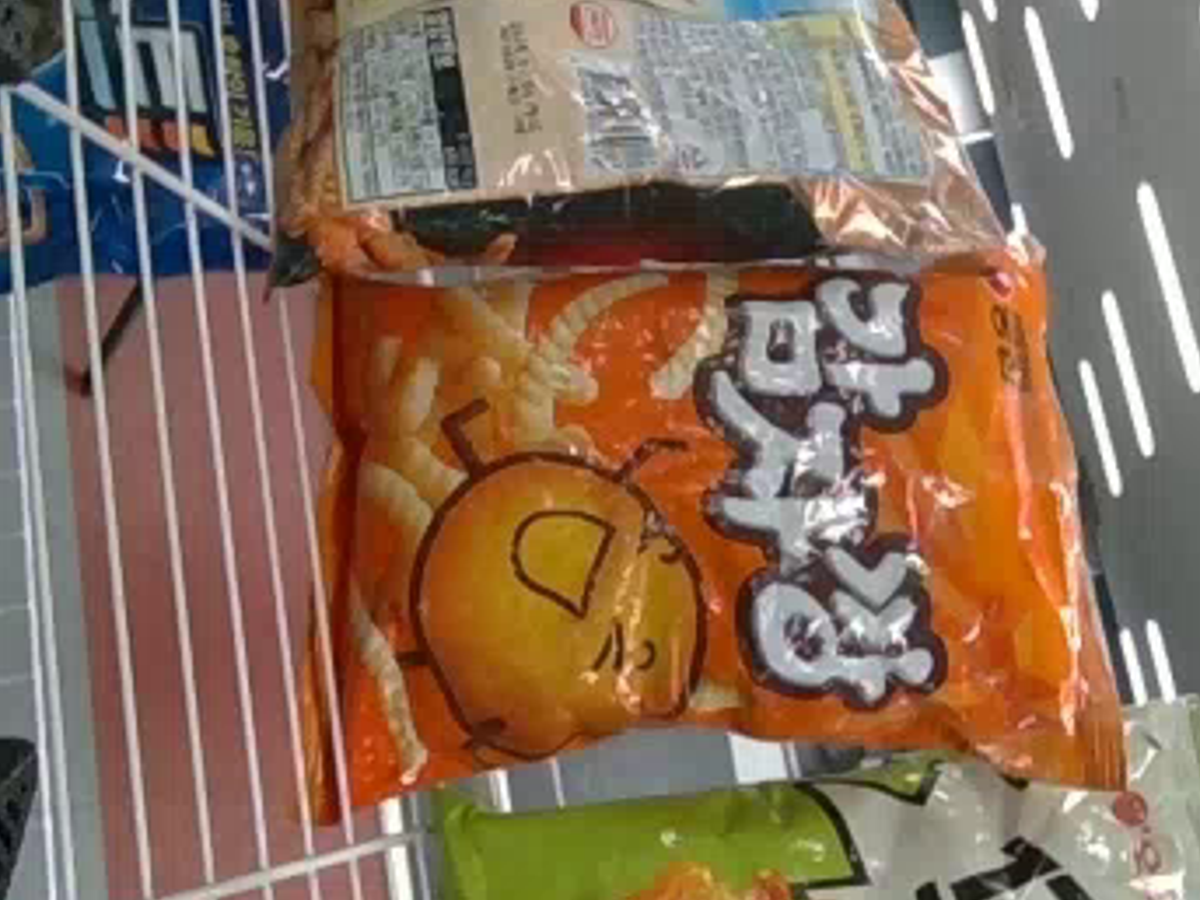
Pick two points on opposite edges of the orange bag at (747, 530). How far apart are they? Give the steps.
Real size ~ 21.0 cm
Endpoints: (331, 546), (1079, 519)
Size in the image = sqrt((1079 - 331)**2 + (546 - 519)**2) = 748 px
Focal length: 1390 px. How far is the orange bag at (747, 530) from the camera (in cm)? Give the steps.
Distance = focal length * real size / size in the image = 1390 * 21.0 / 748 = 39.0 cm
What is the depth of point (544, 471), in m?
0.372
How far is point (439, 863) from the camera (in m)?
0.392
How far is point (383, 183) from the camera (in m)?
0.372
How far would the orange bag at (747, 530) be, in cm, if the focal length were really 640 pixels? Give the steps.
Distance = focal length * real size / size in the image = 640 * 21.0 / 748 = 18.0 cm
